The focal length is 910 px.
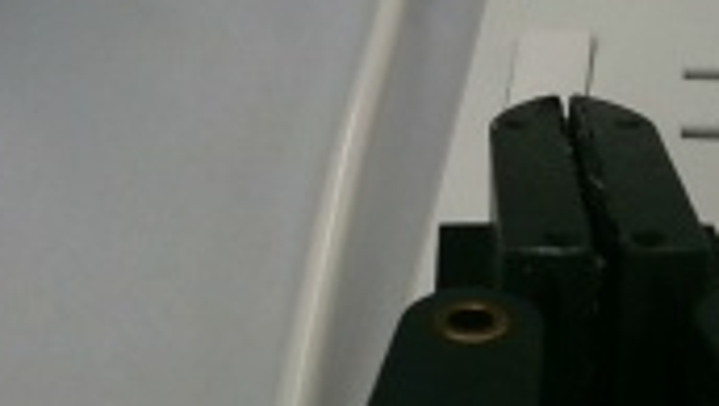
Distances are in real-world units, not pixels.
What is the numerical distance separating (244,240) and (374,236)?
2.6cm

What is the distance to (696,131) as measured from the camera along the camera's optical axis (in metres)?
0.138

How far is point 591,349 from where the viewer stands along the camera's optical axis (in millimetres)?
75

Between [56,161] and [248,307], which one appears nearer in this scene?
[248,307]

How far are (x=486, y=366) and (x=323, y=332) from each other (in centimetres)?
8.7

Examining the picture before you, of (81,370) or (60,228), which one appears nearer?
(81,370)

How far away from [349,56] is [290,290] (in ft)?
0.197

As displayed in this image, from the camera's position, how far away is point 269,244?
7.08 inches

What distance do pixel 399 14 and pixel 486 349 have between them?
0.122 m

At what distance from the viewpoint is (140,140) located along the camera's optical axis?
0.677ft

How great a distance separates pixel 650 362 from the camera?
0.073 metres

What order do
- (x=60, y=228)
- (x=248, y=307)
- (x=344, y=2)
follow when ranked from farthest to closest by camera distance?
(x=344, y=2)
(x=60, y=228)
(x=248, y=307)

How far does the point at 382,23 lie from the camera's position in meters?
0.177

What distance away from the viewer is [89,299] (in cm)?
18.3

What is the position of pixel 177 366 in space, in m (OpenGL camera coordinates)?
(-0.031, -0.028, -0.169)

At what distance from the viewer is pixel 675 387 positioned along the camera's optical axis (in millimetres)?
73

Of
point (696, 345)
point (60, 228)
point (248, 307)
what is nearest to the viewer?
point (696, 345)

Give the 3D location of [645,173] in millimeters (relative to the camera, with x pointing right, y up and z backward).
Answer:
(26, 3, -82)

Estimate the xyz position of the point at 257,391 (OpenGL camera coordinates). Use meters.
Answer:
(-0.017, -0.032, -0.162)

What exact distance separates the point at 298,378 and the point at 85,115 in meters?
0.099

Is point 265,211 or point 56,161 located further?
point 56,161

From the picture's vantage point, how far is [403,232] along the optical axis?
0.173 metres
